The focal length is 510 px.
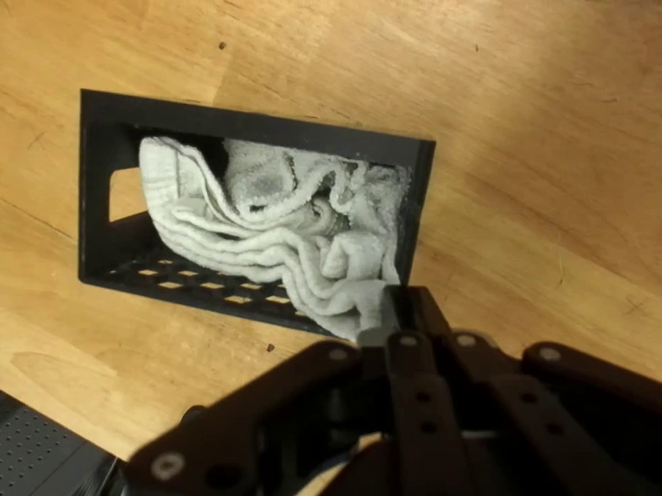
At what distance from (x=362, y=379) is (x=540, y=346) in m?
0.045

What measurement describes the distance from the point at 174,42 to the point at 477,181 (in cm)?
20.4

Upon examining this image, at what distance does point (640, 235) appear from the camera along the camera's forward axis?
295 millimetres

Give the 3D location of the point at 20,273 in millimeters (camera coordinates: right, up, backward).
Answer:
(-231, -19, -369)

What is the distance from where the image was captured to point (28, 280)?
36.9 centimetres

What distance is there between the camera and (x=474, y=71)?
11.38 inches

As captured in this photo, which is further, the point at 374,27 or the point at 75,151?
the point at 75,151

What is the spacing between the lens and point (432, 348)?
12.6 centimetres

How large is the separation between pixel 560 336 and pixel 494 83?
0.158 metres

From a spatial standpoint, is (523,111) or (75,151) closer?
(523,111)

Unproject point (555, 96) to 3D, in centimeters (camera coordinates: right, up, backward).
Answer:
(12.4, 8.5, -28.5)

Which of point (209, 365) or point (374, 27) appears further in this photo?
point (209, 365)

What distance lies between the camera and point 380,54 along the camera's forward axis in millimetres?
295

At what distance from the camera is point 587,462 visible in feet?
0.258

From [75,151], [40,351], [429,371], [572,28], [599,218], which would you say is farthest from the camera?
[40,351]

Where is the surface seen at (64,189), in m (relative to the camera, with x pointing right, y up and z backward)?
(-0.186, 0.041, -0.348)

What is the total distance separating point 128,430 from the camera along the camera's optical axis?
15.16 inches

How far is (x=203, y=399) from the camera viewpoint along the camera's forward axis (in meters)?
0.368

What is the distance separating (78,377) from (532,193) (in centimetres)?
34.7

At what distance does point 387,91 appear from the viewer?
0.299 m

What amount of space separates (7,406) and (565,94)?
1.153 m

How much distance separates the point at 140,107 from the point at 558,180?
0.752ft

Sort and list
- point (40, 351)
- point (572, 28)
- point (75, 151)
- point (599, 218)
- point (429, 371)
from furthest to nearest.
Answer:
1. point (40, 351)
2. point (75, 151)
3. point (599, 218)
4. point (572, 28)
5. point (429, 371)
